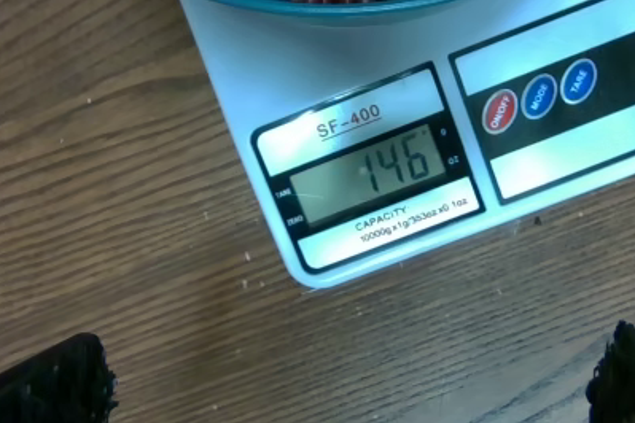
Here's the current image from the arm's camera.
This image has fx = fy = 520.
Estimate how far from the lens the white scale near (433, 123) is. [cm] Maybe 17.9 centimeters.
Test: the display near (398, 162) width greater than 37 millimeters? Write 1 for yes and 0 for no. 0
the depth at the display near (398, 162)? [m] Roughly 0.181 meters.
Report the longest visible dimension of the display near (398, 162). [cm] I make the display near (398, 162) about 5.1 centimeters.
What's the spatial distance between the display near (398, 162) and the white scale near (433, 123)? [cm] Around 1.8 centimeters, point to point.
